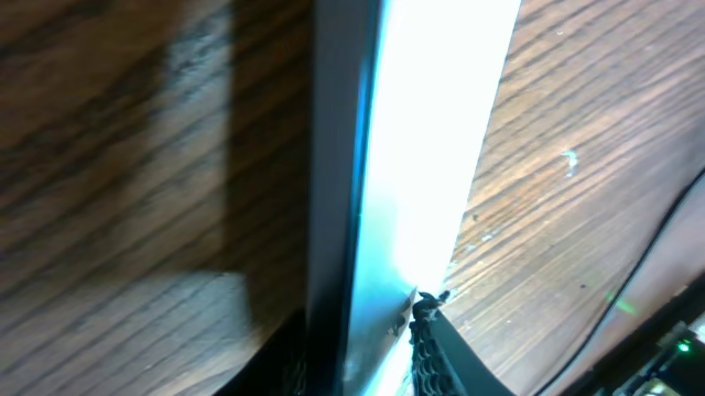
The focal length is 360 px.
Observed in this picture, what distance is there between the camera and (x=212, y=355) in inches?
4.22

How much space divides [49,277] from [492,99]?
0.122 meters

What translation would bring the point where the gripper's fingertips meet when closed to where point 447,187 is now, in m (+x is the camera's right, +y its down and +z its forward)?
(0.029, -0.037, 0.011)

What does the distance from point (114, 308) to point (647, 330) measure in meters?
0.518

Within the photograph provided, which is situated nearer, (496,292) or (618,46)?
(618,46)

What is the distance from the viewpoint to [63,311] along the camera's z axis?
0.079 meters

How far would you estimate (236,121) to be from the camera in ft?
0.250

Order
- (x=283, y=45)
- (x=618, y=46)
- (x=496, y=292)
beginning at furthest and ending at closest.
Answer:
1. (x=496, y=292)
2. (x=618, y=46)
3. (x=283, y=45)

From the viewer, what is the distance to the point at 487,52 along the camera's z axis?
9.3 centimetres

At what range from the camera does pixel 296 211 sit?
0.312ft

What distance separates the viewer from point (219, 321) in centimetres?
10.2

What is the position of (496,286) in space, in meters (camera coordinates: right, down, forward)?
(0.071, 0.044, 0.177)

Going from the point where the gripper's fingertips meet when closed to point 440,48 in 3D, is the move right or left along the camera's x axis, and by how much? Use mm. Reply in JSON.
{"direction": "right", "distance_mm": 20}

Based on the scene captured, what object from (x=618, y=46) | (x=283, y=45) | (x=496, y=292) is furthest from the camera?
(x=496, y=292)

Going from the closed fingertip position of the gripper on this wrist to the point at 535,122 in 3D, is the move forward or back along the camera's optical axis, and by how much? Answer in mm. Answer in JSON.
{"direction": "forward", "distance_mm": 32}

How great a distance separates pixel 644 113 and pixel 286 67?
17.2cm

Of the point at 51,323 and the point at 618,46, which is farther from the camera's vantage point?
the point at 618,46

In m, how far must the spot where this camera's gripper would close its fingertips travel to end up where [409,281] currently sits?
0.021

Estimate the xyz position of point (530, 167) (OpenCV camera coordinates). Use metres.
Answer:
(0.069, -0.012, 0.139)

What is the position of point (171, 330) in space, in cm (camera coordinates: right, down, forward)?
(-4.9, 3.6, 9.6)

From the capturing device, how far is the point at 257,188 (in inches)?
3.40

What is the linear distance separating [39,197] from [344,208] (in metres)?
0.058

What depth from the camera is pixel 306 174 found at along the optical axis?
0.298 ft

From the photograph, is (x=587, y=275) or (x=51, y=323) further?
(x=587, y=275)

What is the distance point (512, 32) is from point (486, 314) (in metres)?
0.141

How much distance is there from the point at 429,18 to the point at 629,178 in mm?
181

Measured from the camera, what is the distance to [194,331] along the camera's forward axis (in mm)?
99
